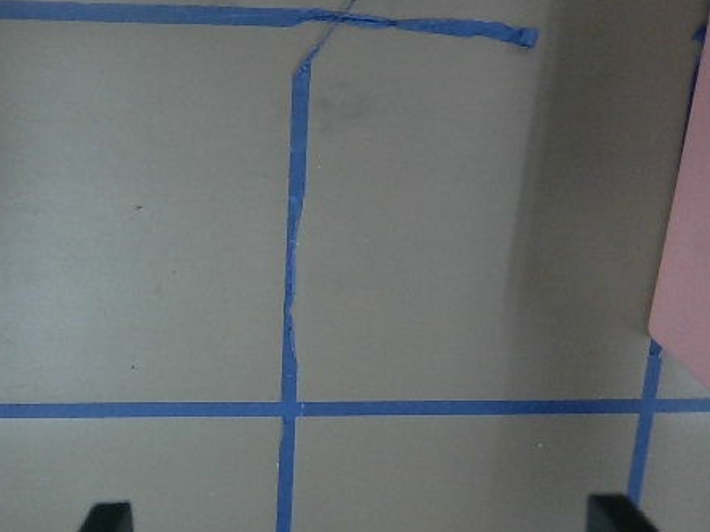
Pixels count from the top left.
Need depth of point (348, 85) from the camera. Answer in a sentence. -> Point (348, 85) sits about 42.3 centimetres away.
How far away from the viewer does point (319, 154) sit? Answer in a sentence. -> It's roughly 43.1 centimetres from the lens.
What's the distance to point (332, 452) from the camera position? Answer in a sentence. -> The depth is 48.2 centimetres.
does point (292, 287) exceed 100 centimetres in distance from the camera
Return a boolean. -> false
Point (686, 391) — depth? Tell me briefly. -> About 50.7 centimetres.
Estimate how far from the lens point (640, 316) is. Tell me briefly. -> Somewhere near 48.7 centimetres.
